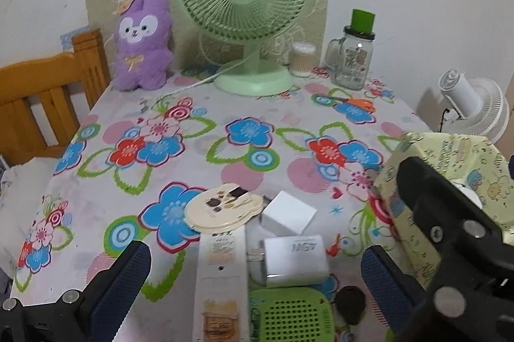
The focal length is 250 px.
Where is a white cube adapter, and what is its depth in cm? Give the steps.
Position in the image: (287, 213)
Endpoints: (267, 204), (305, 229)
Size in pixels = √((305 − 267)² + (229 − 204)²) = 45 px
Actual size ≈ 4.6 cm
Depth = focal length × actual size ÷ size in pixels = 250 × 4.6 ÷ 45 = 25.6 cm
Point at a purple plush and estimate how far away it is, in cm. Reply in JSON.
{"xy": [141, 44], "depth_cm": 43.0}
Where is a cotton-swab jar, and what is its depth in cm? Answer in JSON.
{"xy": [302, 59], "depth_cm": 53.4}
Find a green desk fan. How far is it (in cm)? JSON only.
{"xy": [247, 10], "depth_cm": 33.0}
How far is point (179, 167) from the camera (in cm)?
32.4
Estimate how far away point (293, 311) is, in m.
0.194
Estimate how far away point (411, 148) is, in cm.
22.8
